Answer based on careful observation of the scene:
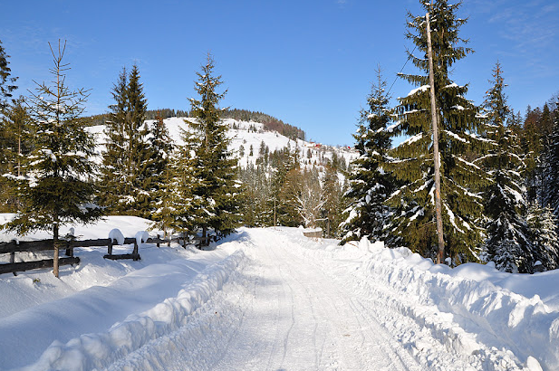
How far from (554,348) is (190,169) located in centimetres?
1806

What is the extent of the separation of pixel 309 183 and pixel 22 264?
3969 centimetres

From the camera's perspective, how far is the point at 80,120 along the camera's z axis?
9587mm

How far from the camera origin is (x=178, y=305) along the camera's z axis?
6766 millimetres

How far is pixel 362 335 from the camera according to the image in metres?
6.24

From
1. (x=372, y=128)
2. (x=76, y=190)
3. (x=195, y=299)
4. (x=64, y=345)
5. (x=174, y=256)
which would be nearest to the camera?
(x=64, y=345)

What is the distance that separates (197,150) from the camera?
847 inches

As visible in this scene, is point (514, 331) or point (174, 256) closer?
point (514, 331)

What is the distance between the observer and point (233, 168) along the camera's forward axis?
24.4 meters

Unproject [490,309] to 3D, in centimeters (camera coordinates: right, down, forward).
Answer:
(392, 230, 561)

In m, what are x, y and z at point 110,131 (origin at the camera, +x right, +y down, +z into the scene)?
(-15.67, -4.98, 27.86)

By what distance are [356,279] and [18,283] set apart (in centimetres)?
1048

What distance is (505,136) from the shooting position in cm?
2164

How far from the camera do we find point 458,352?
16.5 feet

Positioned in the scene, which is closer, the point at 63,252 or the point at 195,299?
the point at 195,299

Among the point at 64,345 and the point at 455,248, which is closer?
the point at 64,345

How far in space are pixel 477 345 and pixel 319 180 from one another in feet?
144

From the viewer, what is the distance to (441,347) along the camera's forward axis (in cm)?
535

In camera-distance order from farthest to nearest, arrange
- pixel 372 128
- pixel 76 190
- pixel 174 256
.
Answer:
pixel 372 128, pixel 174 256, pixel 76 190

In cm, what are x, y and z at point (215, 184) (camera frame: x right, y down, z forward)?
(-486, -10, 2276)

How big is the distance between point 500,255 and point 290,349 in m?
23.1

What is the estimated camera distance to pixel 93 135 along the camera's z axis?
10.4m

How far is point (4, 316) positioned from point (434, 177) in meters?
15.2
